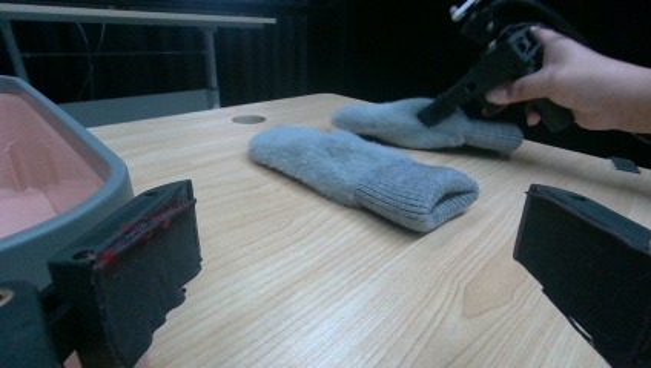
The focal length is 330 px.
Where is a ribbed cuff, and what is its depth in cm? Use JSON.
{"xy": [416, 193], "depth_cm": 22.7}
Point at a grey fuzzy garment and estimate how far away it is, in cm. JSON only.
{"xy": [358, 172], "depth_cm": 27.3}
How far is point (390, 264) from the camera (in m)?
0.209
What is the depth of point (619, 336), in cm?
6.5
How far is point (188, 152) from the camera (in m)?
0.367
